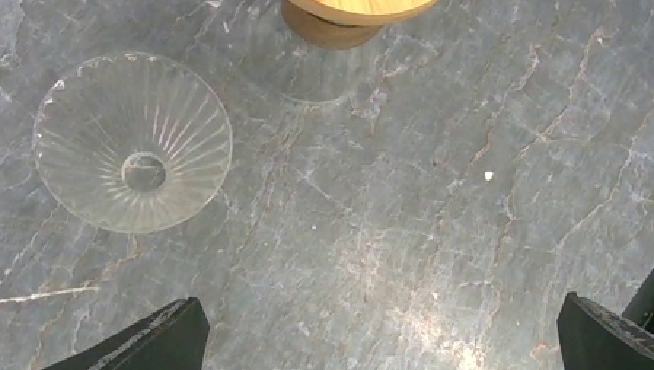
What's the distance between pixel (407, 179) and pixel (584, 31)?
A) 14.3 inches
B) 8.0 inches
B
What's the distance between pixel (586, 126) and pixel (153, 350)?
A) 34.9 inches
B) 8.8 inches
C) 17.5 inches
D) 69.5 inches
C
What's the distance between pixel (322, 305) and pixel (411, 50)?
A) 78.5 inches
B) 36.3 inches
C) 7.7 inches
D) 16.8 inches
C
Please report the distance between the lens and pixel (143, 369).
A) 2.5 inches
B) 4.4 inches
B
